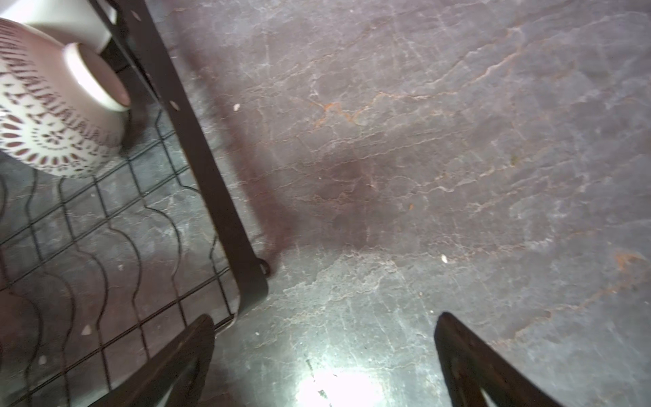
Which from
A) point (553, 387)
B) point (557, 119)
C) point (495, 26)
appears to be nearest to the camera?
point (553, 387)

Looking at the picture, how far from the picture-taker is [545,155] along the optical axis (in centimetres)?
19.0

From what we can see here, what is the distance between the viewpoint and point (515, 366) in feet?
0.55

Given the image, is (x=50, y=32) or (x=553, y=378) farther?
(x=50, y=32)

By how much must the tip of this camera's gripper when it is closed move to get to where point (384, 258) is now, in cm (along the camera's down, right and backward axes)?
(-0.3, 5.3, -9.7)

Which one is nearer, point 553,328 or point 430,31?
point 553,328

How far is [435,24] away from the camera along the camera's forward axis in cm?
22.2

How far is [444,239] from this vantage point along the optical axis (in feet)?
0.62

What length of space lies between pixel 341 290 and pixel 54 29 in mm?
323

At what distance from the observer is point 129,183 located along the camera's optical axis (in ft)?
0.76

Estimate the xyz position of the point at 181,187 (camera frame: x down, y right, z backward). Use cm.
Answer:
(-1.0, -13.6, -22.3)

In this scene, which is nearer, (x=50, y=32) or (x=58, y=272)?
(x=50, y=32)

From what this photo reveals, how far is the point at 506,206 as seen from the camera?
0.614 ft

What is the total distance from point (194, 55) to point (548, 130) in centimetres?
34.7

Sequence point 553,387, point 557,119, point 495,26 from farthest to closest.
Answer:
1. point 495,26
2. point 557,119
3. point 553,387

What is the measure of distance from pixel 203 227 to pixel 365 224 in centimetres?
14.9

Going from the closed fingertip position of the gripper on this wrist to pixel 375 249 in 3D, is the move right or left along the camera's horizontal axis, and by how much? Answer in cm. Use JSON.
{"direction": "right", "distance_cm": 4.6}

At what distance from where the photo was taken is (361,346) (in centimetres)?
18.3

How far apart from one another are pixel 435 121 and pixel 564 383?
206 millimetres

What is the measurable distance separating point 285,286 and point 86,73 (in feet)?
0.69

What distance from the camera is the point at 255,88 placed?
0.765 ft

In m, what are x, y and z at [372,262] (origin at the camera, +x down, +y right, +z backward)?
(0.051, 0.042, -0.192)

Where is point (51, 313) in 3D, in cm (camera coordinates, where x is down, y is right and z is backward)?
(10.3, -25.7, -21.7)

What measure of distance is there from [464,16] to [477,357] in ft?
0.89

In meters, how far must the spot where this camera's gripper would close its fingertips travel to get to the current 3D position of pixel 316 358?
0.12

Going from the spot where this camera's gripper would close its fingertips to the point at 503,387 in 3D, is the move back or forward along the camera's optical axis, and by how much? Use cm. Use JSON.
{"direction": "back", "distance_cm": 3.6}

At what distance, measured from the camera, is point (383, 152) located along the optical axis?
20.6 cm
